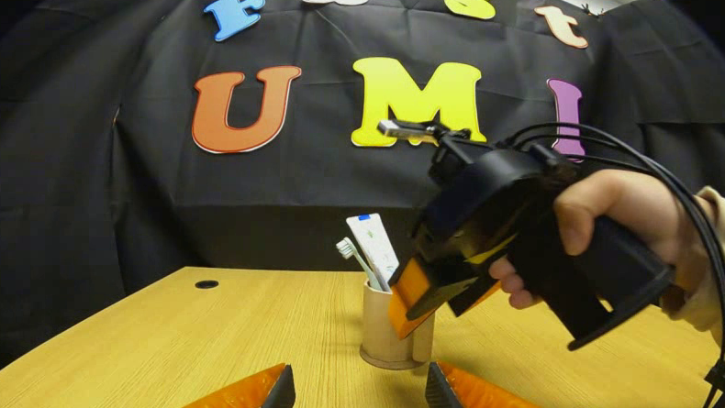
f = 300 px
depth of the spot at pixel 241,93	669 mm
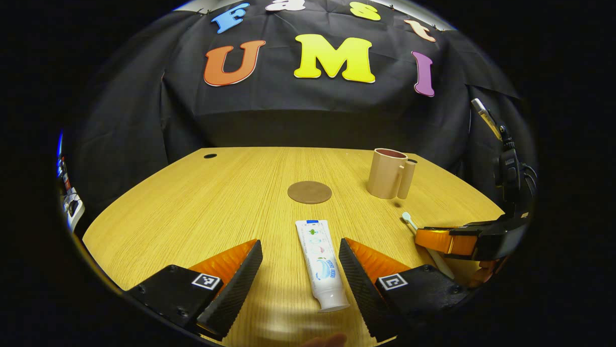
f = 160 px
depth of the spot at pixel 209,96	514 mm
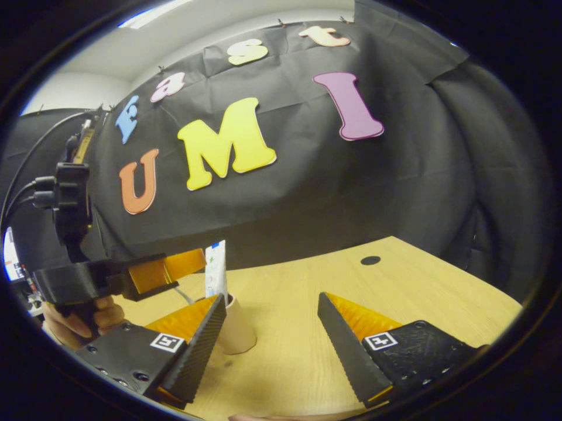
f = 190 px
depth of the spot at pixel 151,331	60 mm
